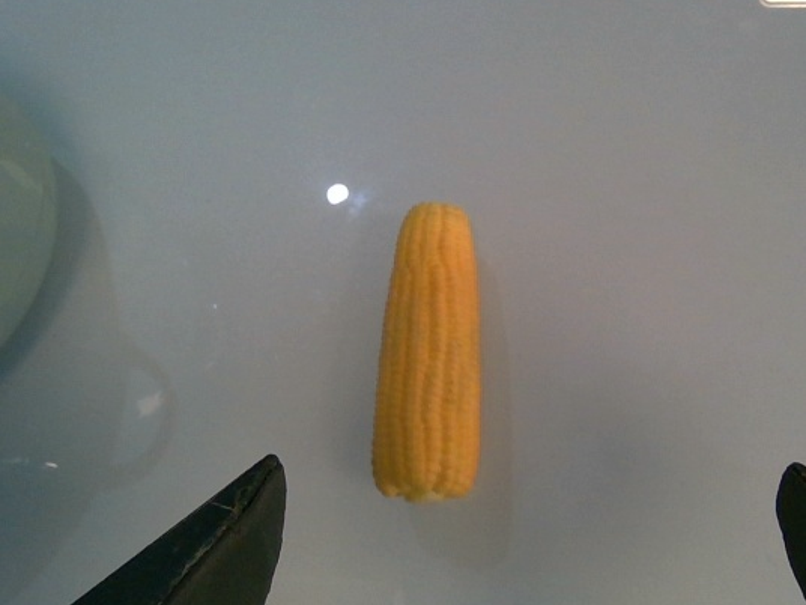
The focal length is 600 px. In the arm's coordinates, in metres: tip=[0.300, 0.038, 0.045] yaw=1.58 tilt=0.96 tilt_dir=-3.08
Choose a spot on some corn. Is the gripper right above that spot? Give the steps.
Corn: pixel (429, 357)
Spot straight below the gripper: (520, 574)
Gap right in the image ≈ -0.040 m
Gap up in the image ≈ 0.086 m
Image right, in the arm's axes = (cos(yaw), sin(yaw)) = (cos(1.58), sin(1.58)) = (-0.009, 1.000)
Image up, in the arm's axes = (-sin(yaw), cos(yaw)) = (-1.000, -0.009)
Move = gap right × image right + gap up × image up = -0.040 × (-0.009, 1.000) + 0.086 × (-1.000, -0.009) = (-0.086, -0.041) m
New position = tip + move = (0.300, 0.038) + (-0.086, -0.041) = (0.214, -0.003) m
Distance to move = √((-0.086)² + (-0.041)²) = 0.095 m
Lined up (within 0.02 m)? 0.095 ≥ 0.02, so no
